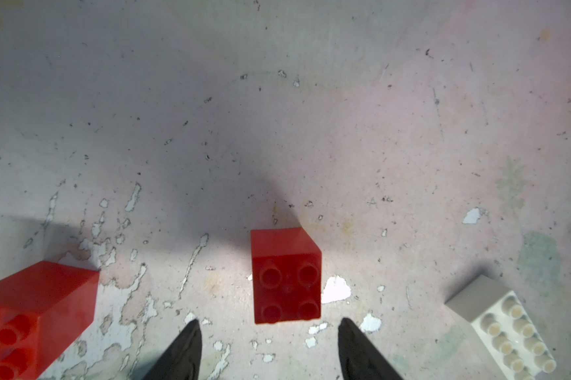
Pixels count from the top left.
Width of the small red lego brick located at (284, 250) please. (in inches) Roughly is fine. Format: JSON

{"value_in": 1}

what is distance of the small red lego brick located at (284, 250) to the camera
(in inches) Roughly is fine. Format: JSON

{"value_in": 4}

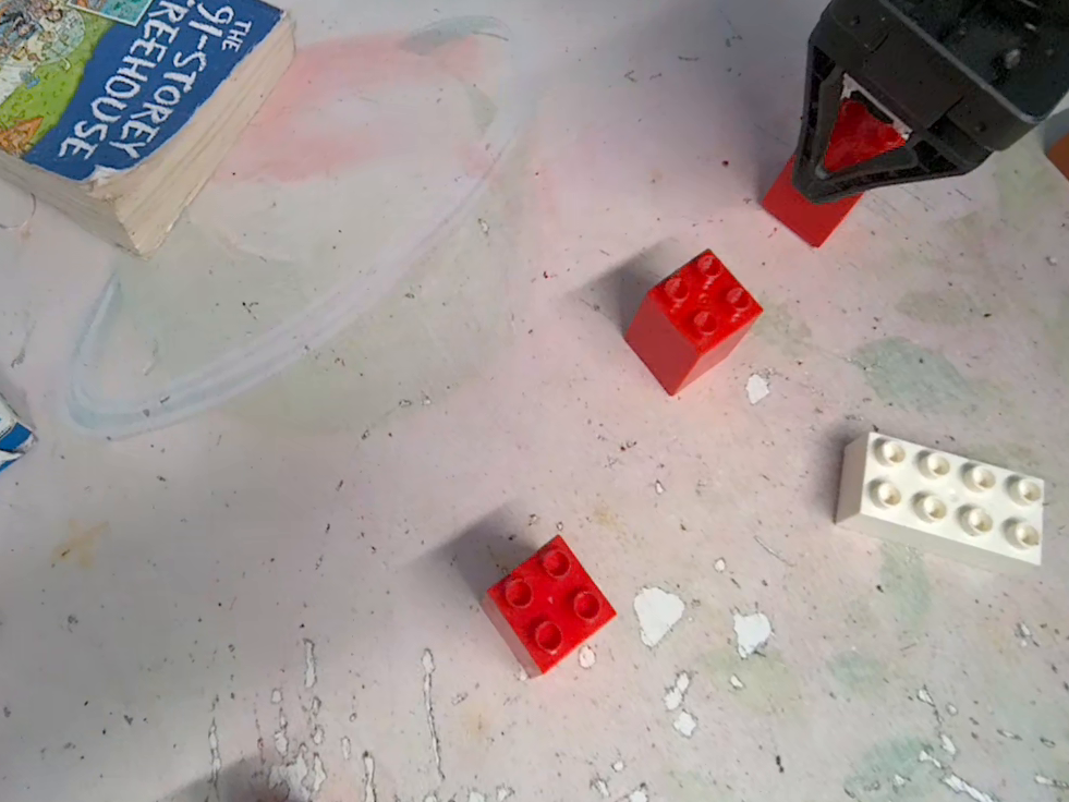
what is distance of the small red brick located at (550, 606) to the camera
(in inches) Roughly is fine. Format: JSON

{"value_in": 10}

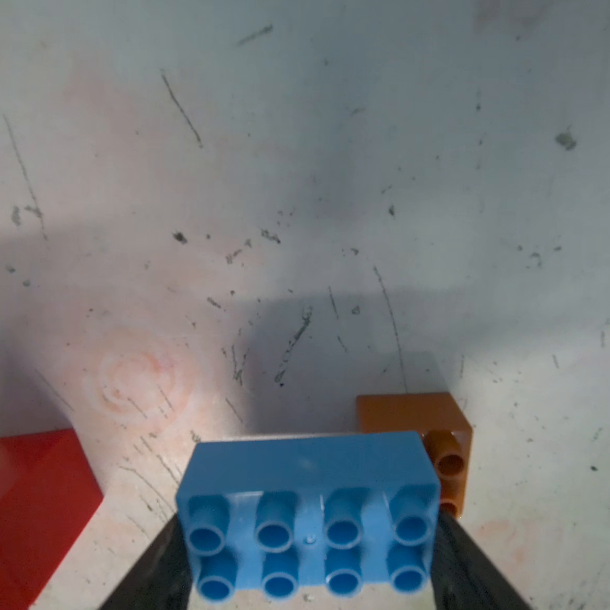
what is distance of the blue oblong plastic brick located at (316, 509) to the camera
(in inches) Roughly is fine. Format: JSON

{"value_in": 3}

